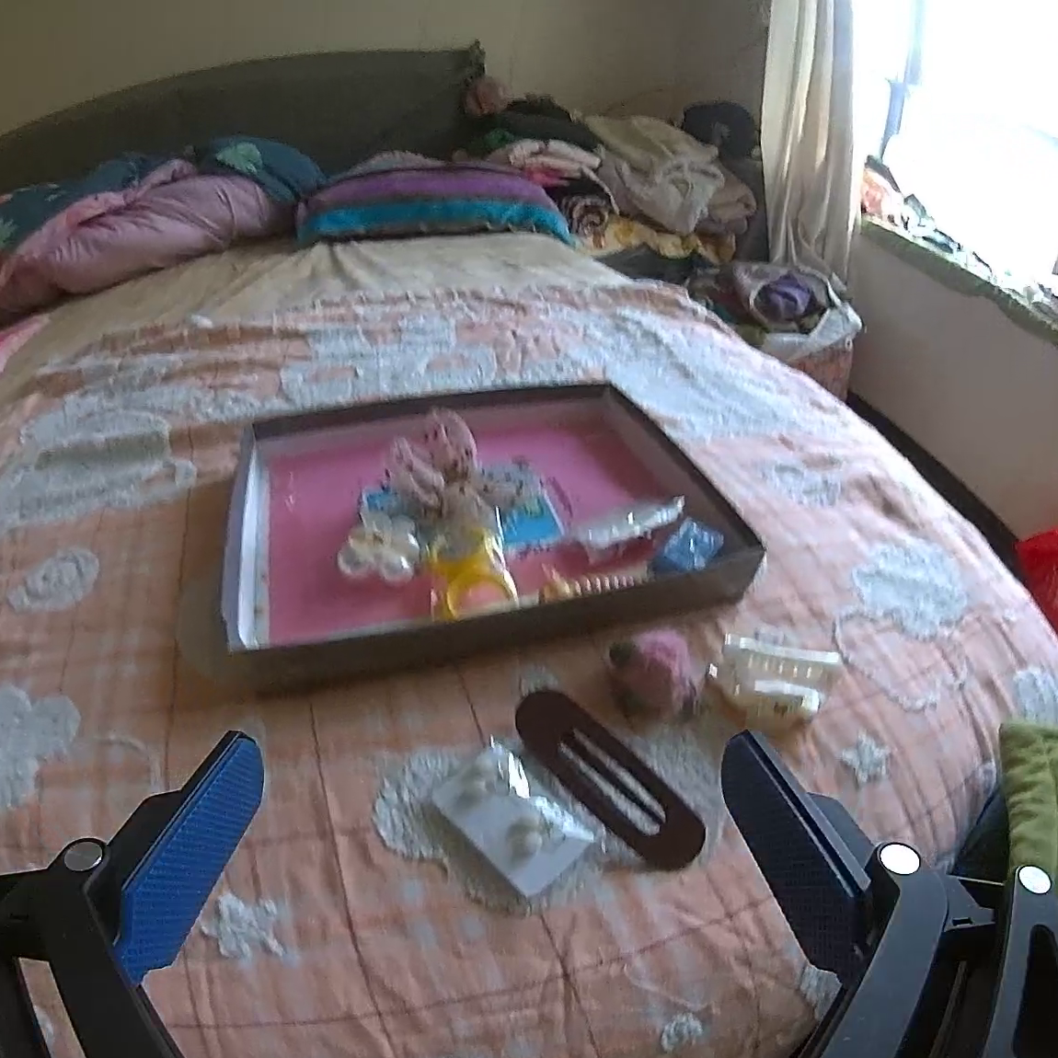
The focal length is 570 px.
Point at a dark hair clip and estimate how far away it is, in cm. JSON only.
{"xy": [609, 793], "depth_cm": 23.4}
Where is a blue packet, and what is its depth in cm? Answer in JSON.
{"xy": [692, 546], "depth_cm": 32.4}
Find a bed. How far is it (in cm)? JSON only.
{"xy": [29, 641], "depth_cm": 27.3}
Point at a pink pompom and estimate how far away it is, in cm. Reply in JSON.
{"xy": [655, 673], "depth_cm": 26.4}
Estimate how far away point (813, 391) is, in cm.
58.2
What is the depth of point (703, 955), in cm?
19.3
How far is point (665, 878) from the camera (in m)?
0.218
